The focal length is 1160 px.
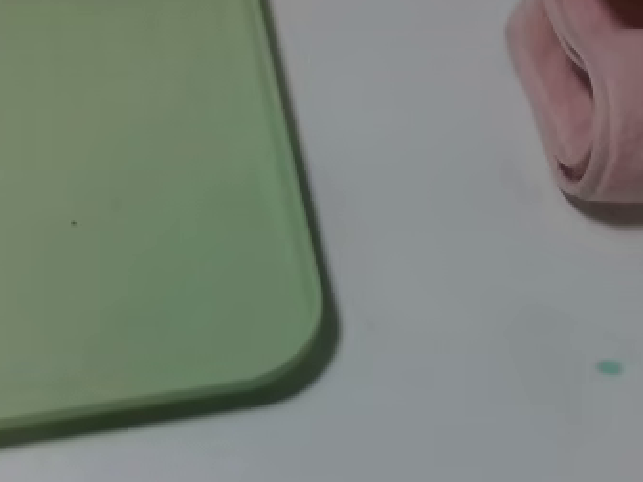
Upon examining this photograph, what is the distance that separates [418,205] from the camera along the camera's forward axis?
0.388 m

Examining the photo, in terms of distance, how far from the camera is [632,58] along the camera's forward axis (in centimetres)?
37.6

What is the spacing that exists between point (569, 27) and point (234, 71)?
0.382 feet

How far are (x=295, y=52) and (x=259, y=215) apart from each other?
0.245 feet

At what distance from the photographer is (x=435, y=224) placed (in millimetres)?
384

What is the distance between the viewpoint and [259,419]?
34.8 centimetres

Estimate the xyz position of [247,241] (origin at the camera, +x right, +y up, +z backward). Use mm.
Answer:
(-24, 0, -376)

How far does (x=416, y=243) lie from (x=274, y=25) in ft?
0.351

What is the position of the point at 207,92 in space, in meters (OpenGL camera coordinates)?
(-0.039, 0.051, -0.410)

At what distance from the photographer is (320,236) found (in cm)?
38.2

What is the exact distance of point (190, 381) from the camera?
34.8 cm

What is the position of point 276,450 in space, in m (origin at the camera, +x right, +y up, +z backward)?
(-0.013, -0.062, -0.342)

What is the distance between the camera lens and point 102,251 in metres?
0.374

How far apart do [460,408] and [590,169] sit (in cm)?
8.9

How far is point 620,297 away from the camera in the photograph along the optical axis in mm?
368

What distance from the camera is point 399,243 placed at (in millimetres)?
380

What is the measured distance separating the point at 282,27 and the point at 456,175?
3.52 inches

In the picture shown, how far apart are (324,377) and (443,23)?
151 millimetres
